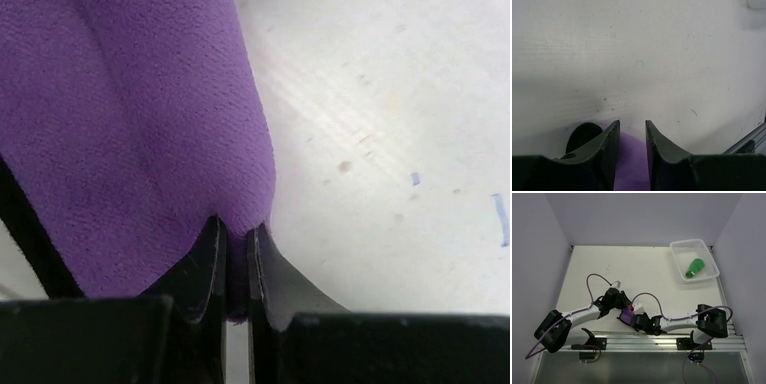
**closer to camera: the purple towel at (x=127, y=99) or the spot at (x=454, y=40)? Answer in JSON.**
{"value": "purple towel at (x=127, y=99)"}

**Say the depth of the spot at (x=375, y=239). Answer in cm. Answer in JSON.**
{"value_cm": 17.7}

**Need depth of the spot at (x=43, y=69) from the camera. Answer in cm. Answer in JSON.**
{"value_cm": 12.9}

